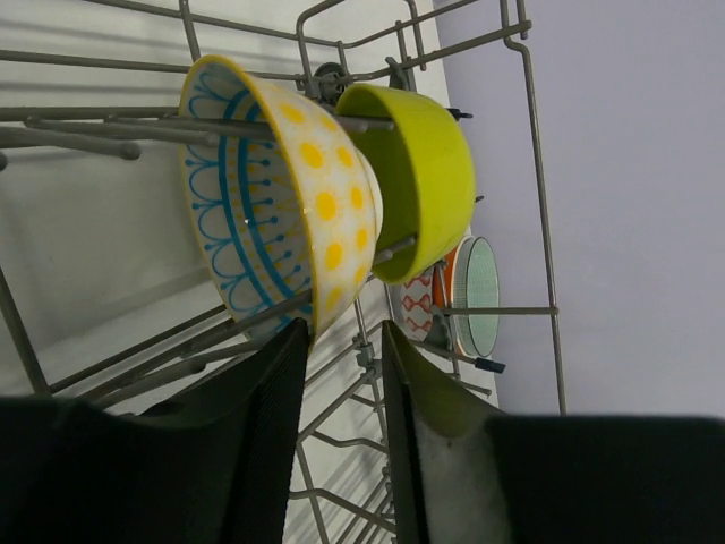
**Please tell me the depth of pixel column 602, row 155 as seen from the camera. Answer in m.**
approximately 0.573 m

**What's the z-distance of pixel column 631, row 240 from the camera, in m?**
approximately 0.586 m

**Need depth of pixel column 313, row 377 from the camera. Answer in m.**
approximately 0.318 m

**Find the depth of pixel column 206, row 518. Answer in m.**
approximately 0.067 m

